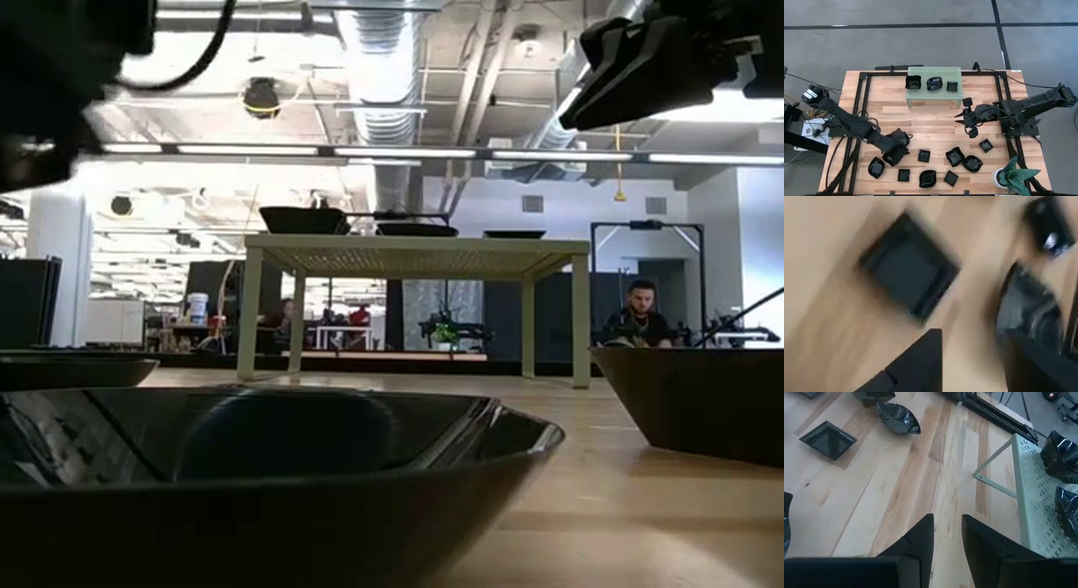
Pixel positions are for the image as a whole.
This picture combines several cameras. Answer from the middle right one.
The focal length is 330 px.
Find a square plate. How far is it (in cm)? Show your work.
Pixel: (911, 265)
Opposite edges: (879, 237), (941, 297)
Span in pixels = √((941 - 879)² + (297 - 237)²) = 86 px
Real span ≈ 6.1 cm
Distance = focal length × real span / span in pixels = 330 × 6.1 / 86 = 23.4 cm
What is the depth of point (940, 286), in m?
0.241
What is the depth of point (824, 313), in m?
0.198
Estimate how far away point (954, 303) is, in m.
0.261
